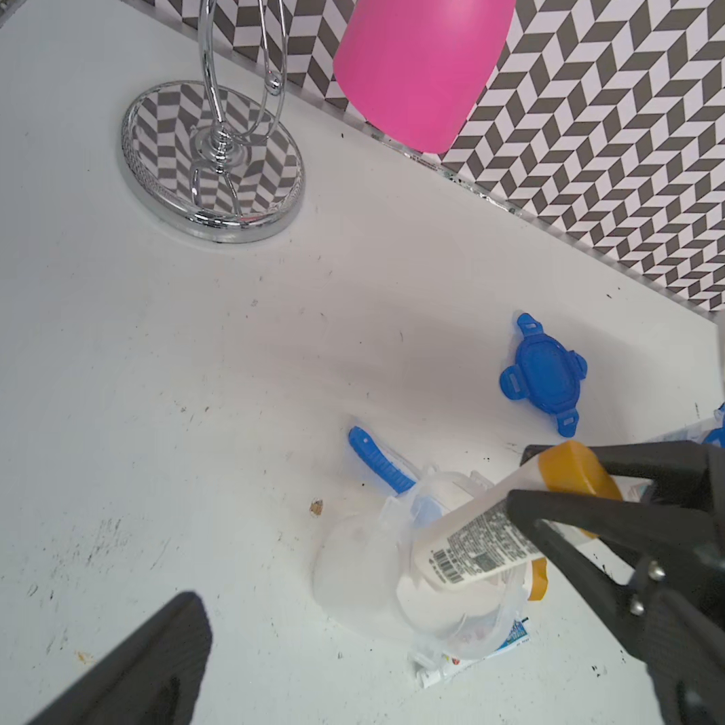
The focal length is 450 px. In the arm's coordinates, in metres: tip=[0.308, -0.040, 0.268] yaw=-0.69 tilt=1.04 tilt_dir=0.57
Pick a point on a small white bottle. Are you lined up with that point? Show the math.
Small white bottle: pixel (476, 539)
Spot straight below the gripper: (226, 606)
Offset right in the image ≈ 0.091 m
Offset up in the image ≈ 0.027 m
Image right, in the arm's axes = (cos(yaw), sin(yaw)) = (cos(-0.69), sin(-0.69)) = (0.771, -0.637)
Image up, in the arm's axes = (-sin(yaw), cos(yaw)) = (0.637, 0.771)
Move = offset right * image right + offset up * image up = 0.091 * (0.771, -0.637) + 0.027 * (0.637, 0.771) = (0.087, -0.037) m
New position = tip + move = (0.308, -0.040) + (0.087, -0.037) = (0.395, -0.077) m
Length of the move = sqrt(0.087^2 + (-0.037)^2) = 0.095 m
Lined up (within 0.02 m)? 0.095 >= 0.02, so no
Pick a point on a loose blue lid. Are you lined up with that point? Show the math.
Loose blue lid: pixel (542, 373)
Spot straight below the gripper: (226, 606)
Offset right in the image ≈ 0.285 m
Offset up in the image ≈ 0.206 m
Image right, in the arm's axes = (cos(yaw), sin(yaw)) = (cos(-0.69), sin(-0.69)) = (0.771, -0.637)
Image up, in the arm's axes = (-sin(yaw), cos(yaw)) = (0.637, 0.771)
Move = offset right * image right + offset up * image up = 0.285 * (0.771, -0.637) + 0.206 * (0.637, 0.771) = (0.351, -0.023) m
New position = tip + move = (0.308, -0.040) + (0.351, -0.023) = (0.659, -0.063) m
Length of the move = sqrt(0.351^2 + (-0.023)^2) = 0.352 m
Lined up (within 0.02 m)? 0.352 >= 0.02, so no
